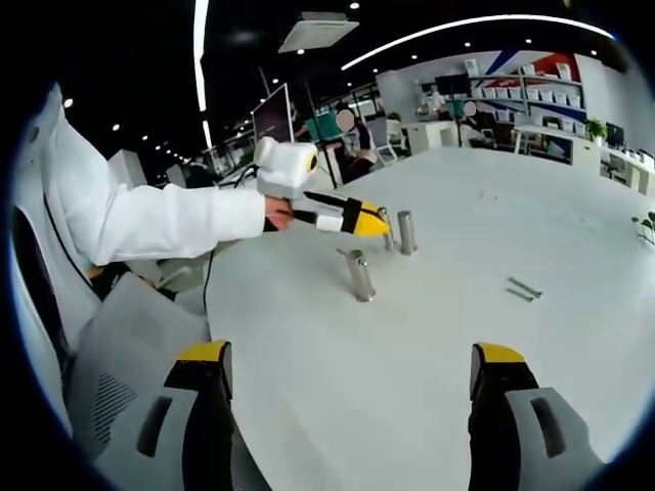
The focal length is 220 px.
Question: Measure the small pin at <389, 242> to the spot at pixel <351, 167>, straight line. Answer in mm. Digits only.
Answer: 2185

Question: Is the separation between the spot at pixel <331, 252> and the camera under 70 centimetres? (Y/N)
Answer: Y

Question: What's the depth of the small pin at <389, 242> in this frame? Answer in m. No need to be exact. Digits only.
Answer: 0.33

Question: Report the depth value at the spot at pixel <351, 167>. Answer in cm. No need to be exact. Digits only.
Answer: 231

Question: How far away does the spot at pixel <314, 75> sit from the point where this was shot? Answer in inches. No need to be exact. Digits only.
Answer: 62

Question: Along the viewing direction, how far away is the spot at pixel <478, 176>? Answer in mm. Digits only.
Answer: 508

